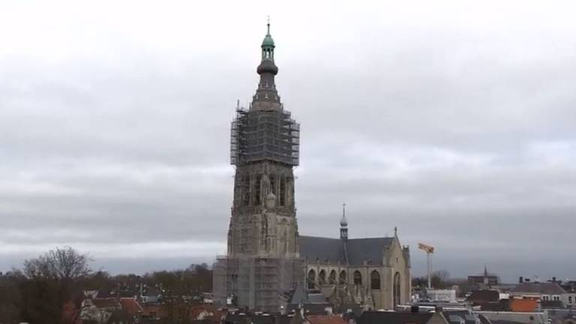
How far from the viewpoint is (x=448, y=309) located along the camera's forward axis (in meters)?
65.8

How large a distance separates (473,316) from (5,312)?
1556 inches

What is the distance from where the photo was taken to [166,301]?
67.3m

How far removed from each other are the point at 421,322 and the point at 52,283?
96.9 feet

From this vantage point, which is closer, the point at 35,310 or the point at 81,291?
the point at 35,310

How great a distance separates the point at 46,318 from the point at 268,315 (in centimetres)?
2230

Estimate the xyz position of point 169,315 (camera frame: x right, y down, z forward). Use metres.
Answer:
(-9.42, 12.24, 64.31)

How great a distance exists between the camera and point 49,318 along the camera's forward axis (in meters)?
62.9

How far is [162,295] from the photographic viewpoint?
72.2m

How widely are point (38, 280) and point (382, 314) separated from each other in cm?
2797

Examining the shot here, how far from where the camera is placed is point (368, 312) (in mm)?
63719

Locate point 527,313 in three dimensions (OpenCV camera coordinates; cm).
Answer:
(2356, 1493, 7925)

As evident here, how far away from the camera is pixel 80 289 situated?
3004 inches

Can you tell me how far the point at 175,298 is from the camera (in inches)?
2635

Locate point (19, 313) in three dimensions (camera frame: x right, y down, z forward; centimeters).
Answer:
(-2189, 1240, 6581)

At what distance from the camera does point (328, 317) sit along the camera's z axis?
66500mm

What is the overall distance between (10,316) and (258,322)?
69.5 ft

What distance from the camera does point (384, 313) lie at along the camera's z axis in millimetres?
62656

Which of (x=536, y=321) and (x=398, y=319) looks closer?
(x=398, y=319)

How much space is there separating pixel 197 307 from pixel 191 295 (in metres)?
6.68

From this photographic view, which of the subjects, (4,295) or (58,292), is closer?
(58,292)
